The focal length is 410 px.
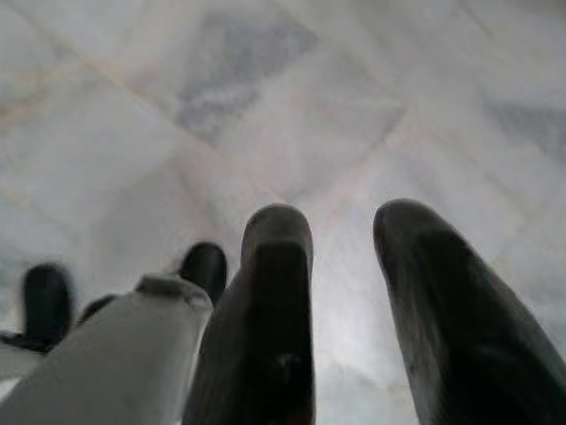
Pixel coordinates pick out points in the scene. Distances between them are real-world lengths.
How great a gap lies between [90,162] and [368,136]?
17.16 inches

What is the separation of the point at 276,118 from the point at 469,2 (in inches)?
15.25

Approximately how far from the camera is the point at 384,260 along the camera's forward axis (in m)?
0.093

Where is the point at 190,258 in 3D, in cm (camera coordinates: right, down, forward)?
(-14.2, 7.1, 63.2)

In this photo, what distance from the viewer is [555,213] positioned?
67.7 cm

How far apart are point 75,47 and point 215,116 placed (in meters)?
0.238

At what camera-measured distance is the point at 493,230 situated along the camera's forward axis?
2.193 ft

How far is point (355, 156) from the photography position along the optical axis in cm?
65.3

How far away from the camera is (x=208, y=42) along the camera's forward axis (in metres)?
0.640

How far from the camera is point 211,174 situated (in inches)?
25.17

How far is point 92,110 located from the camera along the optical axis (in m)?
0.629

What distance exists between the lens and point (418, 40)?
664 millimetres

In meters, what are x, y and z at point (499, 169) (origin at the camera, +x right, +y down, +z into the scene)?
(0.359, -0.072, 0.671)

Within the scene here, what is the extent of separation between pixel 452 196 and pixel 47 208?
63.4 centimetres

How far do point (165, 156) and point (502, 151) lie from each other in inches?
21.57

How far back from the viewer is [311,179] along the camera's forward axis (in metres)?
0.649

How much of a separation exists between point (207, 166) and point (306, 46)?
248 millimetres

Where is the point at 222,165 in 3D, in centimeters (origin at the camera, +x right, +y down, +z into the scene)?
(-9.5, -7.4, 64.0)
